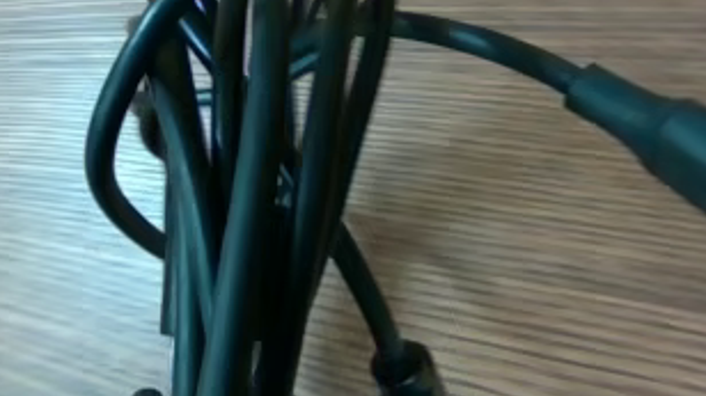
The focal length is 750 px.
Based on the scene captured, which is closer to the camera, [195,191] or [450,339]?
[195,191]

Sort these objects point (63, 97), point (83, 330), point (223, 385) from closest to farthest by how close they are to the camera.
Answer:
point (223, 385) → point (83, 330) → point (63, 97)

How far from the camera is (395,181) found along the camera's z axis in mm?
198

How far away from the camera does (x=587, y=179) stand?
183 mm

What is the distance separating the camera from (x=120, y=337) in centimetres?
21.6

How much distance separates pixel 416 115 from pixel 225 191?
119 mm

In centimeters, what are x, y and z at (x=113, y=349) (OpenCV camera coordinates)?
(-7.2, 4.5, 21.6)

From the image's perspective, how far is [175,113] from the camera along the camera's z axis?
88 mm

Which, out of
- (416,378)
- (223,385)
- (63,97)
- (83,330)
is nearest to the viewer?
(223,385)

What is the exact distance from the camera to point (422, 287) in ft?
0.624

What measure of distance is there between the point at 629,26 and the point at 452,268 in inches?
2.79

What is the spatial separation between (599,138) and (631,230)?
0.87 inches

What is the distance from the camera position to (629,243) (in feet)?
0.581

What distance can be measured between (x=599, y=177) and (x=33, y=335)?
0.171m

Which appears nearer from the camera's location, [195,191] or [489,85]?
[195,191]

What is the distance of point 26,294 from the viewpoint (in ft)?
0.759

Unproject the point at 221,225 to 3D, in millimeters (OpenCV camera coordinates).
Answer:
(-15, 3, 84)

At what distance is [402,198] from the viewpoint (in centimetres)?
19.6

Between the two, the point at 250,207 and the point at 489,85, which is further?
the point at 489,85

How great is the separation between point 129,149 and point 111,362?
0.215 feet

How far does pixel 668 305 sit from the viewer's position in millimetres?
173

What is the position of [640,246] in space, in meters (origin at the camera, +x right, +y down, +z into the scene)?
(0.062, 0.010, 0.177)
